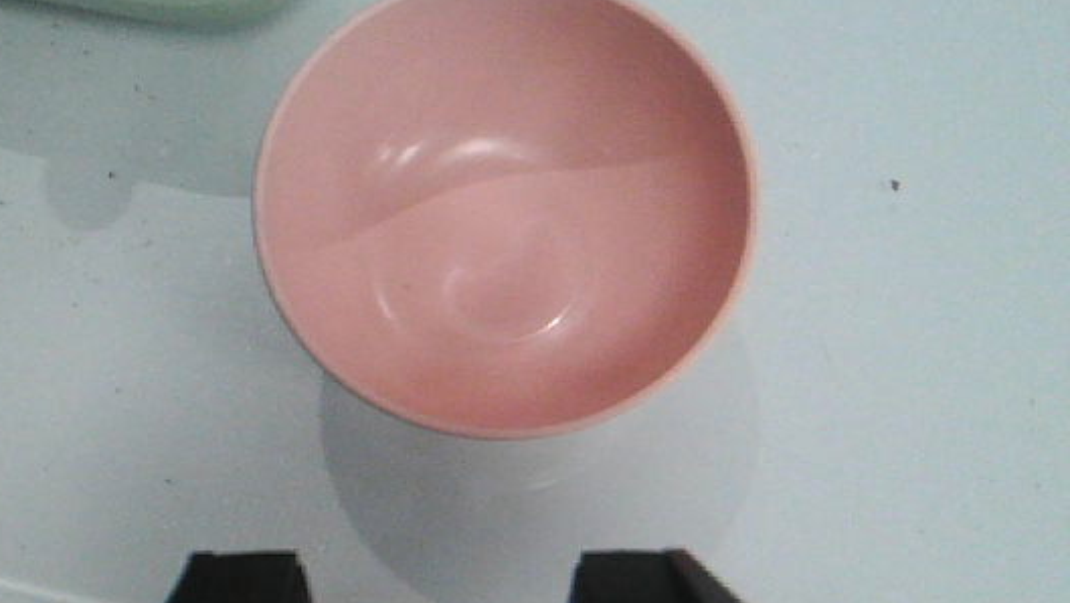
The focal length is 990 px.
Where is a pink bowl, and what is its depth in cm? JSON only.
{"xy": [506, 201], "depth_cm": 31.6}
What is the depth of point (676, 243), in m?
0.300
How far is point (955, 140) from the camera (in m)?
0.325
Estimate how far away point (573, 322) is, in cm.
30.6
